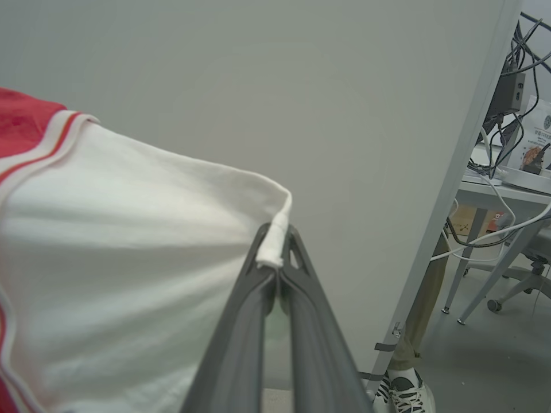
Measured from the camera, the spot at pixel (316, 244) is 543mm away.
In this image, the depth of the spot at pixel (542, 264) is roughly 1575mm.
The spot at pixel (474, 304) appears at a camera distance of 1397mm.
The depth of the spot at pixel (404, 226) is 519mm.
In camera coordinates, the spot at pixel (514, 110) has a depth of 511mm.
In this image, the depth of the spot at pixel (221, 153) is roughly 493mm.
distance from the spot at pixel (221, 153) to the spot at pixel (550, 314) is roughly 2127mm
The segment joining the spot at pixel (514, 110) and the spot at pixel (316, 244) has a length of 438mm.
